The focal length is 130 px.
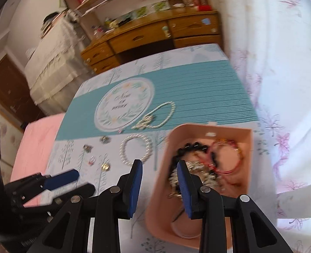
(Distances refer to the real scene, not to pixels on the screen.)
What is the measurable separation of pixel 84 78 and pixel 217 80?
4.273ft

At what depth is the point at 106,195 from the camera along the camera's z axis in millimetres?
68

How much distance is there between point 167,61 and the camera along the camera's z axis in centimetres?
41.5

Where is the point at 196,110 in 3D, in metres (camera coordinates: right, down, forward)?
(0.086, -0.035, 0.270)

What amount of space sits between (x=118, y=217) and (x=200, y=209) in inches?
1.90

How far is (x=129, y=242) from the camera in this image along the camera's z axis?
0.17 metres

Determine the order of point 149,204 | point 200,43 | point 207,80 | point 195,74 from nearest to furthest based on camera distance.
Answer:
point 149,204, point 207,80, point 195,74, point 200,43

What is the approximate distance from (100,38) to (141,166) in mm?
1368

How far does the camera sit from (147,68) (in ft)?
1.41

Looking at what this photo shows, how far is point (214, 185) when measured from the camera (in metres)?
0.16

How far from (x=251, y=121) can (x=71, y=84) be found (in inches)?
60.44

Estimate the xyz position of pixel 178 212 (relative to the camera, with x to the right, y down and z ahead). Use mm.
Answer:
(34, 131, 170)

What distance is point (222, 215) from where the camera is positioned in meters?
0.05

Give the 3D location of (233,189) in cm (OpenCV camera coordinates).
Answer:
(11.9, 9.4, 16.0)

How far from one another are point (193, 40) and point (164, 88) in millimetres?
713

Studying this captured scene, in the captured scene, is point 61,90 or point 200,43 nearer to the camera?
point 200,43

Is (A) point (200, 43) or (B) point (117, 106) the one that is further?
(A) point (200, 43)

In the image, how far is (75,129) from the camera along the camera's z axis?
39.7 cm

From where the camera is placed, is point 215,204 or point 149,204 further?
point 149,204

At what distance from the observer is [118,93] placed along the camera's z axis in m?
0.41

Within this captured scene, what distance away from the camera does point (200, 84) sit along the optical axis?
30.5 cm

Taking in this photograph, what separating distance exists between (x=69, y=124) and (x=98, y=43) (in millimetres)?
839

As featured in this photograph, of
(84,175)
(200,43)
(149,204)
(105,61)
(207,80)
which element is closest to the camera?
(149,204)
